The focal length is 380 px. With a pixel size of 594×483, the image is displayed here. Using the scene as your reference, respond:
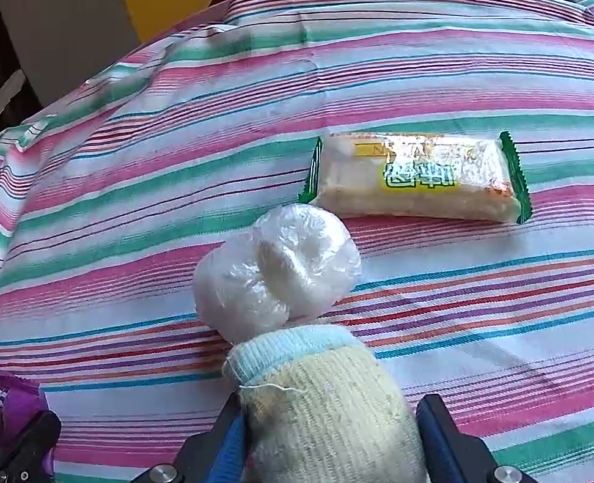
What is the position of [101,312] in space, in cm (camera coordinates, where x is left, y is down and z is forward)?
(10.9, 3.5, 18.6)

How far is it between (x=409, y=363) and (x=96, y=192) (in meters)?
0.23

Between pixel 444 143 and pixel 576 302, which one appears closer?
pixel 576 302

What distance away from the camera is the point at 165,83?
27.8 centimetres

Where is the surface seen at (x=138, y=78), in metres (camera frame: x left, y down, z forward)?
(0.146, -0.153, 0.301)

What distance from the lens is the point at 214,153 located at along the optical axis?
0.762 feet

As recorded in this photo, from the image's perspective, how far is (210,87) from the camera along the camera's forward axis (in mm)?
277

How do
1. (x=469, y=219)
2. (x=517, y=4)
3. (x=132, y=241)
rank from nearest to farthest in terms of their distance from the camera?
(x=469, y=219)
(x=132, y=241)
(x=517, y=4)

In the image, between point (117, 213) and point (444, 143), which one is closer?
point (444, 143)

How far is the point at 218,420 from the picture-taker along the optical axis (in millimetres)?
95

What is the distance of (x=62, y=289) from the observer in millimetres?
203

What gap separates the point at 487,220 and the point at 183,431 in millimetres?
170

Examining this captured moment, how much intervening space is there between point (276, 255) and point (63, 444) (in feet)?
0.50

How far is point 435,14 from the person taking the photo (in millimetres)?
281

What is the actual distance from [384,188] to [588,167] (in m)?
0.13

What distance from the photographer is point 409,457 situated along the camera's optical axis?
8.9cm

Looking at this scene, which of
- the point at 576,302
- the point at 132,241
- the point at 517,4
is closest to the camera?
the point at 576,302

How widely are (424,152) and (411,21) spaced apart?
19.1cm

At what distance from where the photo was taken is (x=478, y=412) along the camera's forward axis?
119 millimetres

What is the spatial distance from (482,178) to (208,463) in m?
0.16

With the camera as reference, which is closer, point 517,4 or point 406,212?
point 406,212

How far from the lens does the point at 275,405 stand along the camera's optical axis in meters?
0.10

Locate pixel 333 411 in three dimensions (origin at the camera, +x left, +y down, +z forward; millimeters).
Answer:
(-9, 46, 94)
